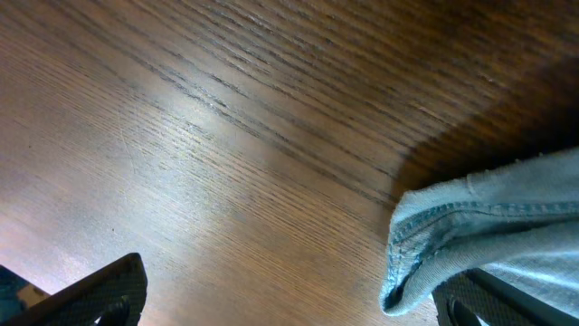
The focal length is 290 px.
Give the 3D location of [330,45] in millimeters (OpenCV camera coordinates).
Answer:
(10, -29, 72)

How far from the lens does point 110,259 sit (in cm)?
21.3

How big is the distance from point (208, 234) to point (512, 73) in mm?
130

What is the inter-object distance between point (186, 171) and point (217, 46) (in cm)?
5.7

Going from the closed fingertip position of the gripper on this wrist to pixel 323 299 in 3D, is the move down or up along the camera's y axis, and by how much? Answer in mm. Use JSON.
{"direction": "down", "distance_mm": 29}

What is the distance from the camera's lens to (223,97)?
0.093 m

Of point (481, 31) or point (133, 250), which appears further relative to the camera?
point (133, 250)

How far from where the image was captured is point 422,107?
0.072 metres

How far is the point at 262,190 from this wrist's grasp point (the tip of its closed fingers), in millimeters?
30

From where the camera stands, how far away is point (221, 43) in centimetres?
8.3

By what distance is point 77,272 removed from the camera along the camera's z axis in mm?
263

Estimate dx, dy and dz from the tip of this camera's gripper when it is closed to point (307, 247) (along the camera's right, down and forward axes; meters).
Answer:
(0.008, 0.000, 0.024)

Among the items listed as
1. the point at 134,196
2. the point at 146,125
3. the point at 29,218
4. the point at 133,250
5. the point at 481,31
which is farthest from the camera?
the point at 29,218

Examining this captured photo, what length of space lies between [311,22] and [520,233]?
7.6 centimetres

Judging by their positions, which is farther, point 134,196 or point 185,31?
point 134,196

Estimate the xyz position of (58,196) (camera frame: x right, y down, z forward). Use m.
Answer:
(-0.148, 0.021, 0.185)

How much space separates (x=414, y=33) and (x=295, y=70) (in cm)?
3.0

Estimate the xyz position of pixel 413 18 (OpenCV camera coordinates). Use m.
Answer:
(0.026, -0.031, 0.063)

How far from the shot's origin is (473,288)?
7.3 cm

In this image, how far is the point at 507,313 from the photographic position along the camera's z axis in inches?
2.47

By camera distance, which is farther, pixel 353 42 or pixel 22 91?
pixel 22 91

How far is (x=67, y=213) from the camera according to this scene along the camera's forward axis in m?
0.196

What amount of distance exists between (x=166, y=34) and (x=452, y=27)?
78 millimetres

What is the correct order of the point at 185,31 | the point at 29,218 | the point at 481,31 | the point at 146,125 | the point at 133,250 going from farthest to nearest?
the point at 29,218, the point at 133,250, the point at 146,125, the point at 185,31, the point at 481,31

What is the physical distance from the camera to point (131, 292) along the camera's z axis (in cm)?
8.7

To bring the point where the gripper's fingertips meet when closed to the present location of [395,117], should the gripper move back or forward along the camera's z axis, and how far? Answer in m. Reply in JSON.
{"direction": "back", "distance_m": 0.019}

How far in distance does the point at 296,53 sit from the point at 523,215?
0.232 ft
